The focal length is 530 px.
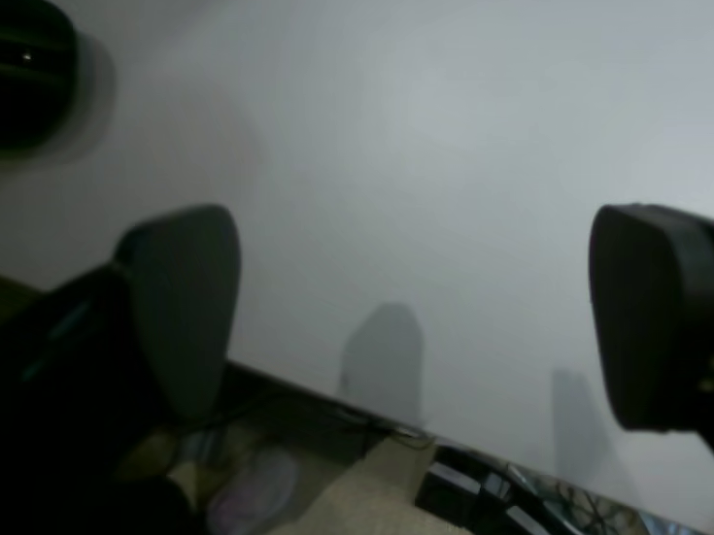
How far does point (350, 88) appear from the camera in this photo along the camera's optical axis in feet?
0.786

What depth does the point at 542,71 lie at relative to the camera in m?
0.222

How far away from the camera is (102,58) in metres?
0.264

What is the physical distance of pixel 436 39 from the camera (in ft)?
0.770

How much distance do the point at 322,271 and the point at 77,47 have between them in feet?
0.489

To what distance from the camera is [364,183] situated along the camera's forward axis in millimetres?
233

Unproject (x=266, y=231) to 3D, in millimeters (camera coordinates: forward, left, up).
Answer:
(239, 38, 16)

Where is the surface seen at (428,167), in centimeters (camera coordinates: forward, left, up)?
(22.8, -3.2, 4.3)

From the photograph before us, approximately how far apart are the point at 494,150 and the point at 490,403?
106 millimetres

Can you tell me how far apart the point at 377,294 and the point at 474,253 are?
45 mm

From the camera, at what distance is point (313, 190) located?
0.237 meters

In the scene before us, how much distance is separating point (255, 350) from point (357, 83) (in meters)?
0.126

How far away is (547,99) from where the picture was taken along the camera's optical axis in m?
0.220

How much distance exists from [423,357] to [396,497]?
85.8 cm

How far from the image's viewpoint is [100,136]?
259mm

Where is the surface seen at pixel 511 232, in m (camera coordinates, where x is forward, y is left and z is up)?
(0.215, -0.065, 0.015)

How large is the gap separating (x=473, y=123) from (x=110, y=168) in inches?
6.51

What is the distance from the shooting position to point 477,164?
0.223 meters
